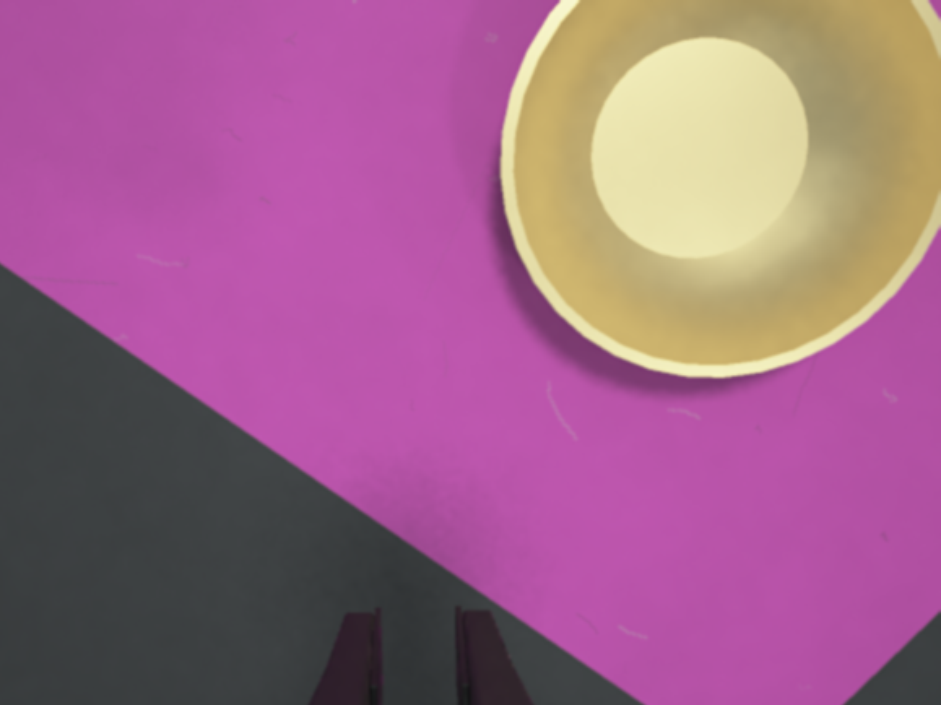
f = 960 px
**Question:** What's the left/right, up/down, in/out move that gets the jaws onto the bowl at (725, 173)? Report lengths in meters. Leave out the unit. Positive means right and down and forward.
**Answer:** [0.087, -0.056, 0.146]

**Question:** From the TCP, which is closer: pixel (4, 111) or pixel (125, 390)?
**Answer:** pixel (125, 390)

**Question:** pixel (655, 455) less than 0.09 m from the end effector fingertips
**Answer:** no

